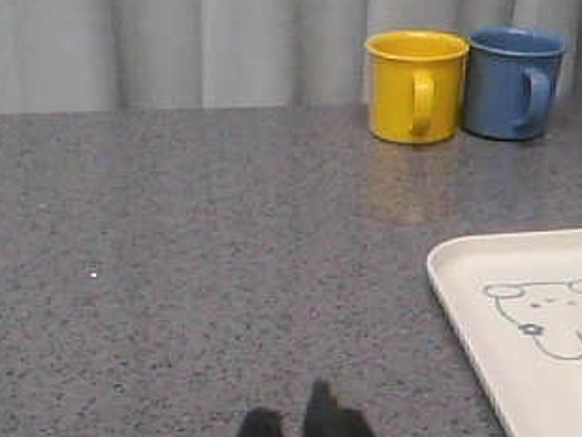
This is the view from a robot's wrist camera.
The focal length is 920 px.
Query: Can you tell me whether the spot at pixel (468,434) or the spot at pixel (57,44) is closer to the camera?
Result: the spot at pixel (468,434)
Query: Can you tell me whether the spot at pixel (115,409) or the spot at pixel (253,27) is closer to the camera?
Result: the spot at pixel (115,409)
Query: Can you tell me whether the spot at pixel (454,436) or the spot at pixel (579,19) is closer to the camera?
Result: the spot at pixel (454,436)
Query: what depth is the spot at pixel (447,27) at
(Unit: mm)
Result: approx. 777 millimeters
